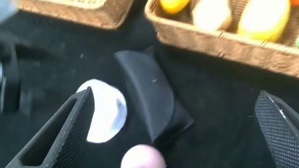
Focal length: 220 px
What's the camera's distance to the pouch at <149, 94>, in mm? 347 millimeters
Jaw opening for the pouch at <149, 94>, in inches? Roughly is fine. 3 inches
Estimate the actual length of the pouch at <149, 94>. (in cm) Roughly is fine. 16 centimeters
